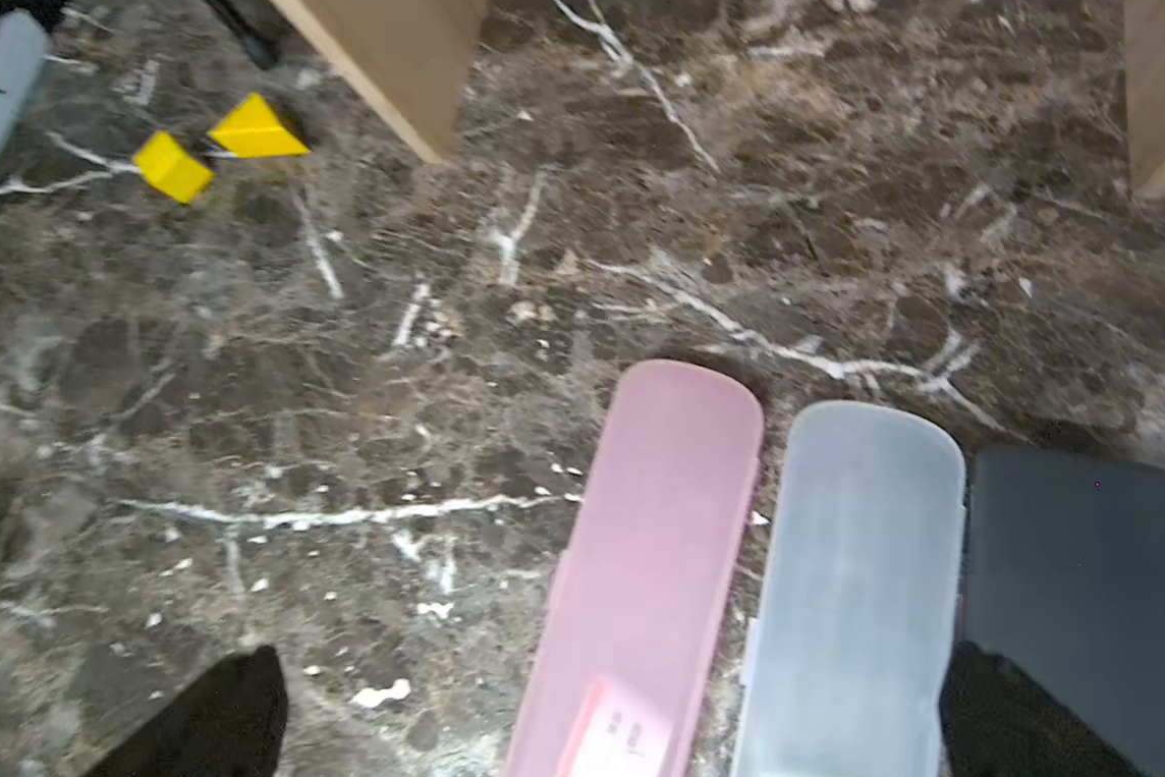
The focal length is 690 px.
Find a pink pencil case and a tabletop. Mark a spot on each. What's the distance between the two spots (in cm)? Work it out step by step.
Pink pencil case: at (640, 563), depth ≈ 31.5 cm
Tabletop: at (378, 351), depth ≈ 40.4 cm
Gap in the image plane ≈ 17.1 cm
Depth gap = 40.4 - 31.5 = 8.9 cm
Total distance = √(gap in the image plane² + depth gap²) = √(17.1² + 8.9²) = 19.3 cm
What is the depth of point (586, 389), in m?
0.364
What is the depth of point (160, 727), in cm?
7.6
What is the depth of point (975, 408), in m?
0.315
